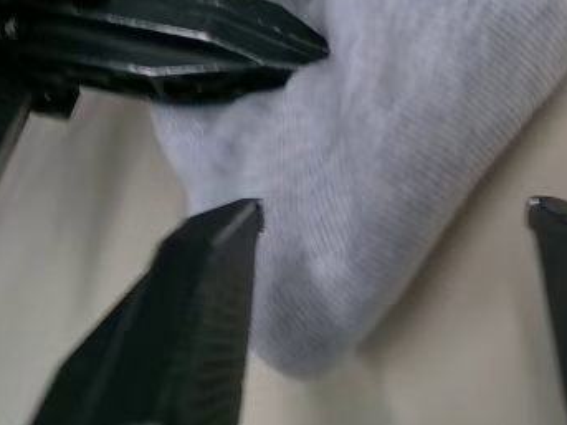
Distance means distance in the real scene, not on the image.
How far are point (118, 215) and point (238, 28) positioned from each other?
9.5 cm

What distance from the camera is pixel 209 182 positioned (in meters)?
0.147

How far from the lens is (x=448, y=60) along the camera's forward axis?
0.313ft

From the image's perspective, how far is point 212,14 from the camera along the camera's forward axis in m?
0.140

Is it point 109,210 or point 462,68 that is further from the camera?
point 109,210

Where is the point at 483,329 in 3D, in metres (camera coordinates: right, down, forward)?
(0.034, 0.020, 0.108)

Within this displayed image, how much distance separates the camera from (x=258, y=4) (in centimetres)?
14.1

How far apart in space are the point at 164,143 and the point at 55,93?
0.029 m

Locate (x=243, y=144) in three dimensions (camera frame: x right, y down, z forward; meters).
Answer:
(-0.008, -0.015, 0.141)

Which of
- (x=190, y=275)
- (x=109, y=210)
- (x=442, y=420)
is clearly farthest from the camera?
(x=109, y=210)

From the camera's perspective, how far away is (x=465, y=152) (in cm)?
9.9

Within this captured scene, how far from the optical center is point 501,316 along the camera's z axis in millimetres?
106

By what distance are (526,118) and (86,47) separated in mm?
96

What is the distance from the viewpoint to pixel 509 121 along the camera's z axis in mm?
101

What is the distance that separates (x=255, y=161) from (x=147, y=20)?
1.57 inches

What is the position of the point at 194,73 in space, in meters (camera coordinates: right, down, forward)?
(-0.019, -0.030, 0.142)

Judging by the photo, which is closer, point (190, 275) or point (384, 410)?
point (190, 275)

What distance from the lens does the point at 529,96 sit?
0.331ft

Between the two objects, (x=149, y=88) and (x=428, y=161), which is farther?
(x=149, y=88)

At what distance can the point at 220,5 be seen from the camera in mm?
141

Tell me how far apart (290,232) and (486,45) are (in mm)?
48

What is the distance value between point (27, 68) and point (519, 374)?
0.124 meters

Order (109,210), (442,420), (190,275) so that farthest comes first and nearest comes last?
1. (109,210)
2. (442,420)
3. (190,275)
